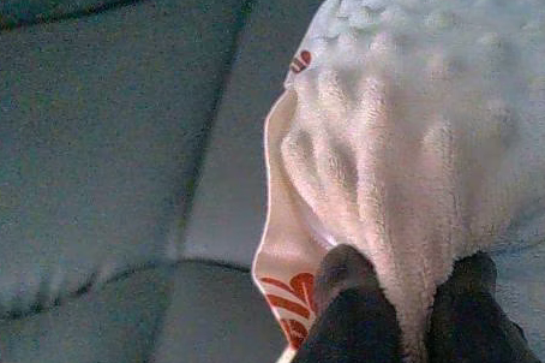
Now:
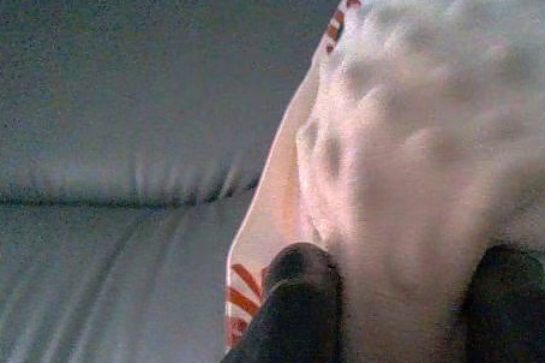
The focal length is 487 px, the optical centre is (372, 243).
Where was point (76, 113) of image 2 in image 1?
out of view
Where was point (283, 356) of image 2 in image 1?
on the gripper
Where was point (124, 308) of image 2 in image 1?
out of view
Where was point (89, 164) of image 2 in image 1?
out of view
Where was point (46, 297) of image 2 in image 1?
out of view
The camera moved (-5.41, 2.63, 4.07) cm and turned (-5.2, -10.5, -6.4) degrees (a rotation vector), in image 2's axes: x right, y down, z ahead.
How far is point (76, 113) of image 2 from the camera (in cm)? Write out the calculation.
Same point in image 1: out of view, so can't triangulate
Depth by eye: about 37.5 cm
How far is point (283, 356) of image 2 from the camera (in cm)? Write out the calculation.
Same point in image 1: it moves with the camera, so can't triangulate
Depth by eye: about 6.4 cm
